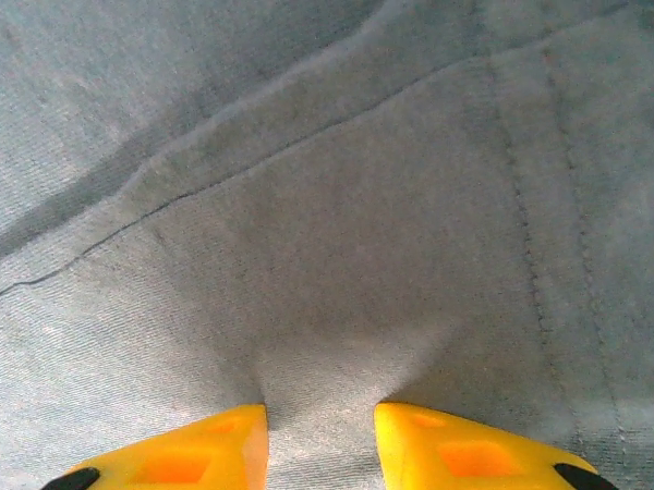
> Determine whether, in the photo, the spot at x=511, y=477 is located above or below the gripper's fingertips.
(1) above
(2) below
(2)
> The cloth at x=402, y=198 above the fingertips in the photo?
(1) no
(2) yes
(2)
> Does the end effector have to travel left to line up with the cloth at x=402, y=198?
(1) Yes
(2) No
(2)
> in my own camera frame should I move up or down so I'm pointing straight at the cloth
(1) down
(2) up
(2)
